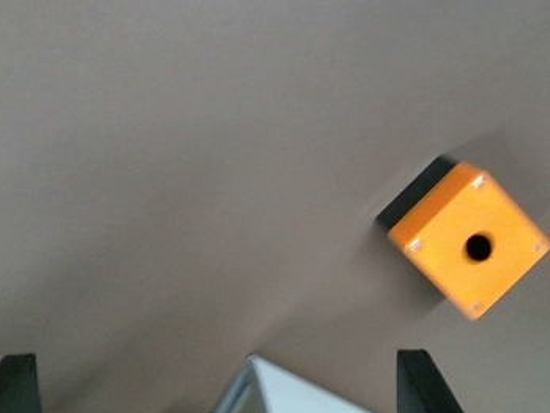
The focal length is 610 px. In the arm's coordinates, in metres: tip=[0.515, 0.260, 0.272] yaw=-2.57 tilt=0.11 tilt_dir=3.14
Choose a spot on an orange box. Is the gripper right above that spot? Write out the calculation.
Orange box: at (470, 238)
Going straight down, the gripper lands at: (203, 159)
Gap right in the image ≈ 0.179 m
Gap up in the image ≈ -0.051 m
Image right, in the arm's axes = (cos(yaw), sin(yaw)) = (cos(-2.57), sin(-2.57)) = (-0.841, -0.541)
Image up, in the arm's axes = (-sin(yaw), cos(yaw)) = (0.541, -0.841)
Move = gap right × image right + gap up × image up = 0.179 × (-0.841, -0.541) + (-0.051) × (0.541, -0.841) = (-0.178, -0.054) m
Target = tip + move = (0.515, 0.260) + (-0.178, -0.054) = (0.337, 0.206) m
Distance to move = √((-0.178)² + (-0.054)²) = 0.186 m
Lined up (within 0.02 m)? 0.186 ≥ 0.02, so no
